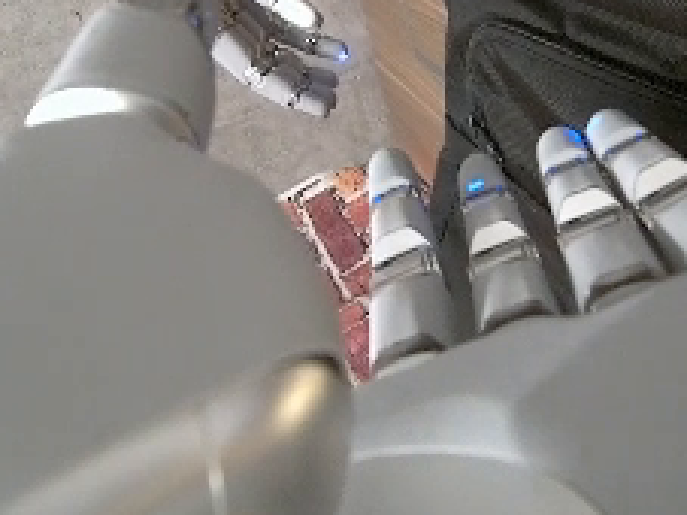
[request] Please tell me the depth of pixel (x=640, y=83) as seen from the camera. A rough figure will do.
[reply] 26 cm
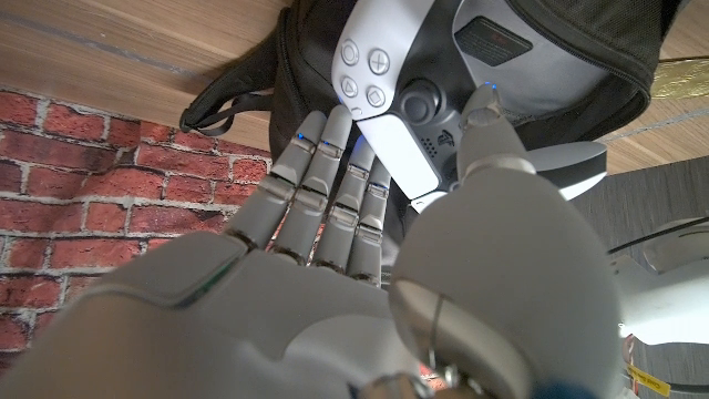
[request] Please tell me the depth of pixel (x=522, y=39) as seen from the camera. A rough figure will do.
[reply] 20 cm
